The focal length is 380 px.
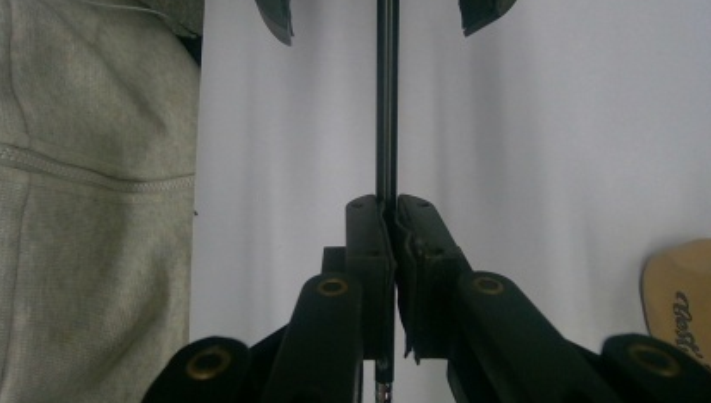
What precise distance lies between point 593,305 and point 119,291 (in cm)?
30.3

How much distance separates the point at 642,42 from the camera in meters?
0.258

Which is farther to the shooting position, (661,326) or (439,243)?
(661,326)

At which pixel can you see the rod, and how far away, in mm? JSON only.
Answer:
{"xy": [386, 99], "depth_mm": 95}

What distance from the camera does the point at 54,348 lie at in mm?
198

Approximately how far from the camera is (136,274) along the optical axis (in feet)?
0.811

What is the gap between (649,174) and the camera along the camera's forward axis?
0.248 metres

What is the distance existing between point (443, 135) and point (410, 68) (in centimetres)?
5.1

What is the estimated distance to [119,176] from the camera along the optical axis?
0.258 m

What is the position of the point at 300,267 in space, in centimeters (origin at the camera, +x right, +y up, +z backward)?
(-3.5, -4.2, -23.7)

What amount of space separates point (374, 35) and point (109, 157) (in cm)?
19.9

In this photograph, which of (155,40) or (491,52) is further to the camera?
(155,40)

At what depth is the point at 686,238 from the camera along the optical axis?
0.244 metres

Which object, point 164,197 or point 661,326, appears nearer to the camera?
point 661,326

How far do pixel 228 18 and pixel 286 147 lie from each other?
99 millimetres

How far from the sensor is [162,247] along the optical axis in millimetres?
262

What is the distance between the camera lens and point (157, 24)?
0.318 meters

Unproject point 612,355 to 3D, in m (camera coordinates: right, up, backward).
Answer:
(0.038, -0.023, -0.055)
